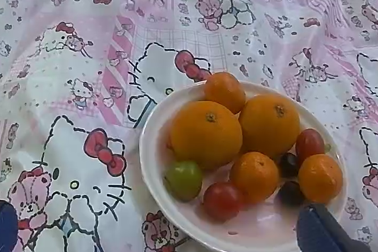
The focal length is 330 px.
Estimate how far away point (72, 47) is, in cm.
35.3
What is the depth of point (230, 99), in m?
0.307
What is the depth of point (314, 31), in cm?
43.9
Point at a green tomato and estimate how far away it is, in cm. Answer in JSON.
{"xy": [184, 180], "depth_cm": 26.0}
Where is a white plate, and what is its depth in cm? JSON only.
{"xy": [240, 245], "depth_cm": 23.1}
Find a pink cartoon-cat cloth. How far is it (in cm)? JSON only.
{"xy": [59, 66], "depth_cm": 32.8}
